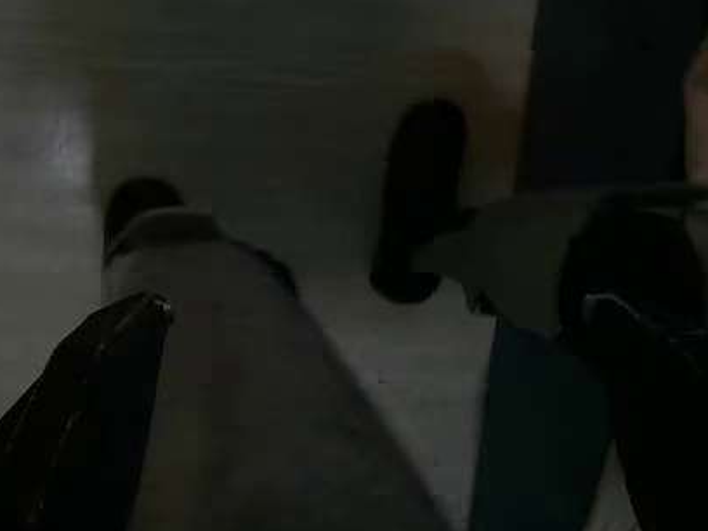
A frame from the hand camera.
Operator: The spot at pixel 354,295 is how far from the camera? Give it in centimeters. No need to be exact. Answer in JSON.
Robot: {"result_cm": 65}
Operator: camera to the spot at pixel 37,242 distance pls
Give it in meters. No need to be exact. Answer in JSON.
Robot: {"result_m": 0.56}
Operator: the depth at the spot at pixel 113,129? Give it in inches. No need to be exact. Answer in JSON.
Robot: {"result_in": 22}
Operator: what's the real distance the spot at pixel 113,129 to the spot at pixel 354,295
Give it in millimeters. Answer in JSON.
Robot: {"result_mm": 256}
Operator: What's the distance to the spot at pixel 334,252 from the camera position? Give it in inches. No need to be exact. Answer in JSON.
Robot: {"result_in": 25}
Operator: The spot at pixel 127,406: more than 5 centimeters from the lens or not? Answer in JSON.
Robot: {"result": true}
